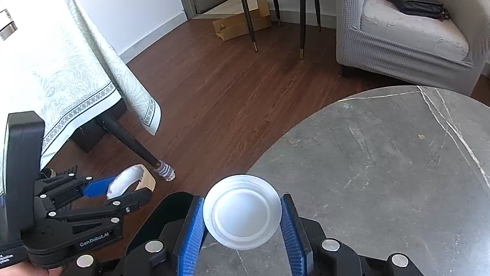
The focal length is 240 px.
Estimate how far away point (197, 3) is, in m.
2.051
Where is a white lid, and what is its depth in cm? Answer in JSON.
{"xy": [241, 205], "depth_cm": 12.2}
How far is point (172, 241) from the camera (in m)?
0.080
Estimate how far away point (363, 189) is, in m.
0.178
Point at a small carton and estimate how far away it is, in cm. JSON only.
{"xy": [228, 28], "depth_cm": 150.1}
